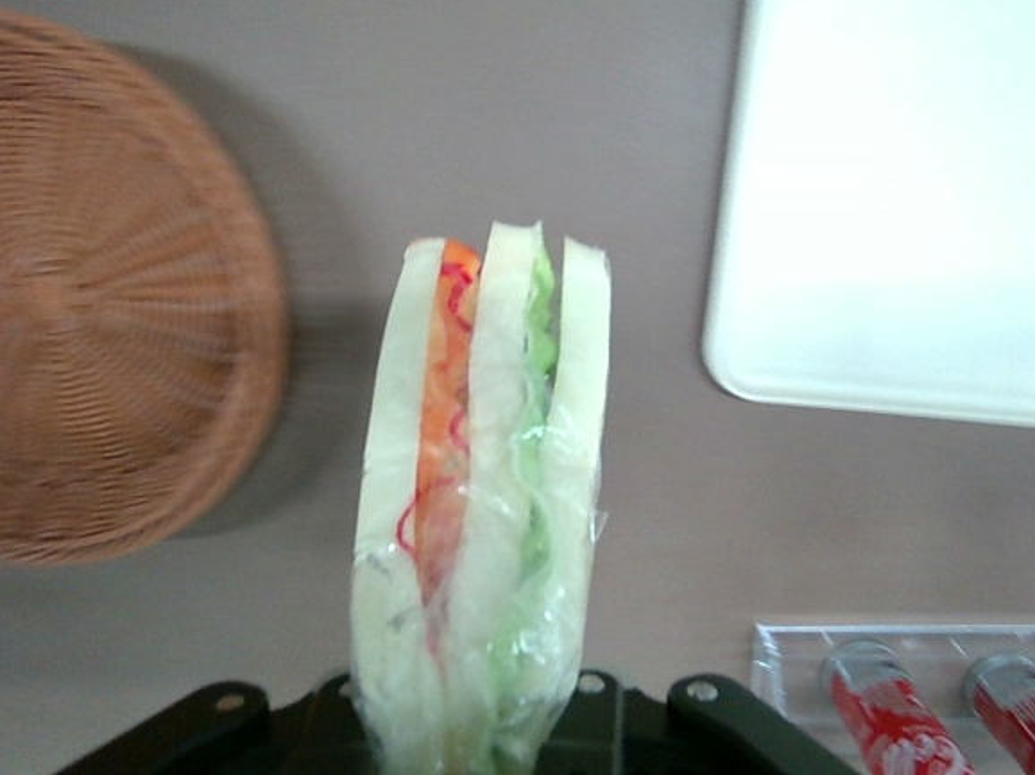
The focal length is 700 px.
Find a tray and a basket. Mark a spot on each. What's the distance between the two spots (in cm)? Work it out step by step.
Tray: pixel (951, 185), depth ≈ 39.2 cm
Basket: pixel (106, 382), depth ≈ 40.7 cm
Difference in the image plane ≈ 50.3 cm
Depth difference = 40.7 - 39.2 = 1.5 cm
Total distance = √(difference in the image plane² + depth difference²) = √(50.3² + 1.5²) = 50.3 cm
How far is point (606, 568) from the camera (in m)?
0.45
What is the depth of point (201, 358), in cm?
40.2
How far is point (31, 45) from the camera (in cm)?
33.0
